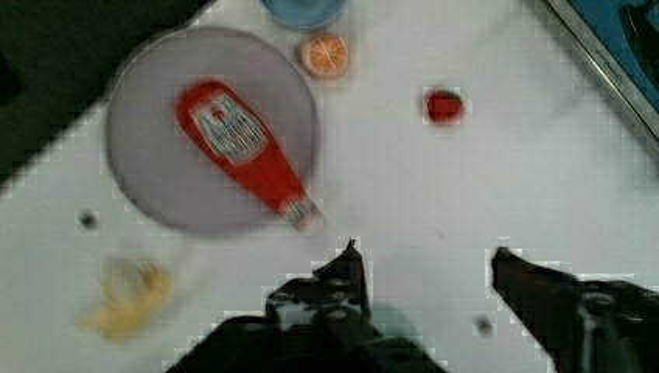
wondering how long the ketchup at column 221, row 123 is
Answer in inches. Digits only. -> 8.0
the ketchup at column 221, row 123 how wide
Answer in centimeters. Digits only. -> 6.8
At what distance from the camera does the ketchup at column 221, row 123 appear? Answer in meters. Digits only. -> 0.533
